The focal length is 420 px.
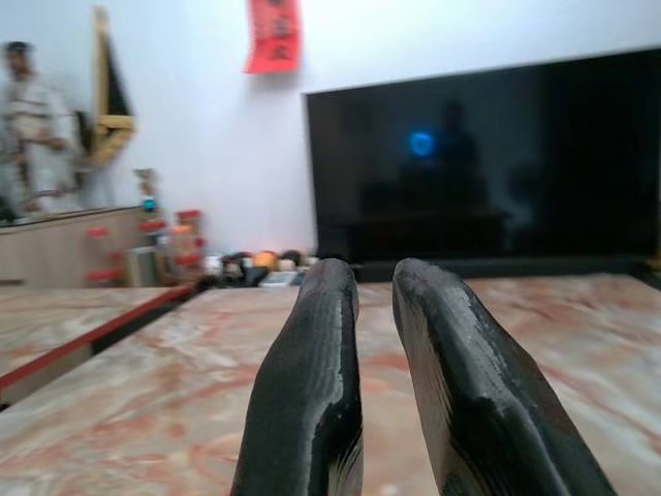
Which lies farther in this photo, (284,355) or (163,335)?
(163,335)

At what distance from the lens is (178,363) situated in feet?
1.873

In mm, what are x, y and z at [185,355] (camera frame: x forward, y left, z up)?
(592, 202, -159)

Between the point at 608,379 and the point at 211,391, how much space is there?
432mm

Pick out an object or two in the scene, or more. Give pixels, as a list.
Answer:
- blurred person (31, 115)

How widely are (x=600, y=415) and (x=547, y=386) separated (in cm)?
39.3

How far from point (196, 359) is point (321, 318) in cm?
56.0

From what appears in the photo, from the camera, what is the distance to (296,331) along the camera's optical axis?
0.226ft

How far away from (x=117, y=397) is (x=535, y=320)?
0.564 m

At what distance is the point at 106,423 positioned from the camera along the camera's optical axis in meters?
0.442

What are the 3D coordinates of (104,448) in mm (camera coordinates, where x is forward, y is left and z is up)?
(396, 211, -195)

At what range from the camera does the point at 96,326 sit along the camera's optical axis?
0.791m

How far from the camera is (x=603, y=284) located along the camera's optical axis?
75.5cm

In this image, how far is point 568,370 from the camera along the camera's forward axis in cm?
45.2

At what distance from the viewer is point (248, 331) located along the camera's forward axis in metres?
0.666

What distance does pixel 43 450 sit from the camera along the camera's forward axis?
40.7cm

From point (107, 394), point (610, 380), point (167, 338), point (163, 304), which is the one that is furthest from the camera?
point (163, 304)

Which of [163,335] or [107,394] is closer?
[107,394]
